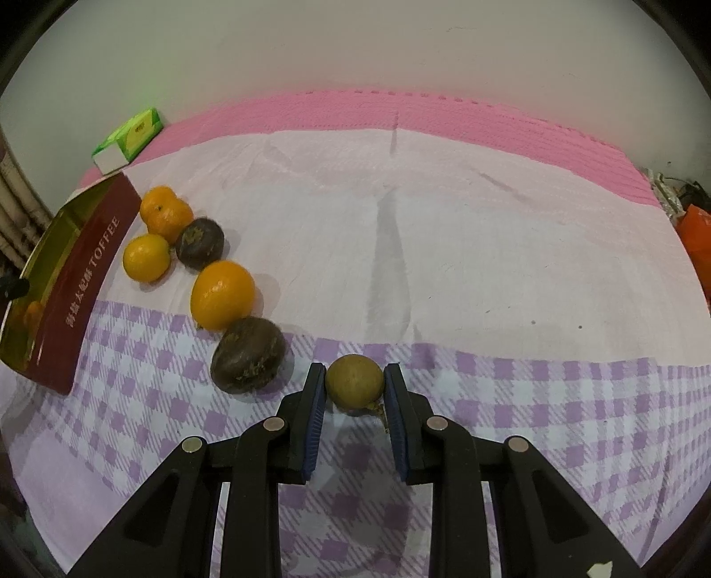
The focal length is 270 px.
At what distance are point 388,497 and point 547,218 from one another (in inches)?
9.03

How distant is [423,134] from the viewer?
0.245 m

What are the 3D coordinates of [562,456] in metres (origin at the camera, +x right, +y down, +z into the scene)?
(0.113, 0.084, 0.098)

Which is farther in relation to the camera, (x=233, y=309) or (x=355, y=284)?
(x=355, y=284)

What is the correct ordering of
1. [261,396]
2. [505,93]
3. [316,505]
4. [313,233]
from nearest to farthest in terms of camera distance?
[316,505] → [261,396] → [313,233] → [505,93]

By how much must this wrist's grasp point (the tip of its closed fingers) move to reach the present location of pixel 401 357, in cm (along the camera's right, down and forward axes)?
(2.2, -1.0, 0.1)

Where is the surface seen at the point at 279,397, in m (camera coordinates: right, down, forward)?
(-0.036, 0.047, 0.126)

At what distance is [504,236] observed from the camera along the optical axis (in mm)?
170

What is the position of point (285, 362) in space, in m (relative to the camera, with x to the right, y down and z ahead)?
(-0.035, 0.031, 0.135)

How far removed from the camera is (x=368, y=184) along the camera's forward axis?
200 mm

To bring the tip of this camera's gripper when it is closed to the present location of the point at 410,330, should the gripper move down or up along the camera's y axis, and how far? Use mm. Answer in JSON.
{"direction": "up", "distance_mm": 22}

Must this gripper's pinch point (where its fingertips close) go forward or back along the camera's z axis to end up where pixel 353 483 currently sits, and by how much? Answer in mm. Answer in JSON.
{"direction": "back", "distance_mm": 25}

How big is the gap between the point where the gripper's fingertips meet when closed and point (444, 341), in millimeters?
49

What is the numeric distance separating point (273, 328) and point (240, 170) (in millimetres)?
192

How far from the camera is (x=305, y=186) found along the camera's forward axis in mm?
204

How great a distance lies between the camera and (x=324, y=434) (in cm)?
11.7

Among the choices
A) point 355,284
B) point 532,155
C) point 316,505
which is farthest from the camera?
point 532,155

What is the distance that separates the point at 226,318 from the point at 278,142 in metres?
0.217

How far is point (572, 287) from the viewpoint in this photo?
0.148 m

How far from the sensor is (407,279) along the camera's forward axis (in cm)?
15.5

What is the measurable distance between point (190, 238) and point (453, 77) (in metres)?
0.397

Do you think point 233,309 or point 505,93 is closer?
point 233,309

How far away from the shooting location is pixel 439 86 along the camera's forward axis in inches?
11.55

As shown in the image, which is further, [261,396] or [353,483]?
[261,396]

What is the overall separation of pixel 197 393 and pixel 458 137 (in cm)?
32.5

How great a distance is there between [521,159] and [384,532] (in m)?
0.337

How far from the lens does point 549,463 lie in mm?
52
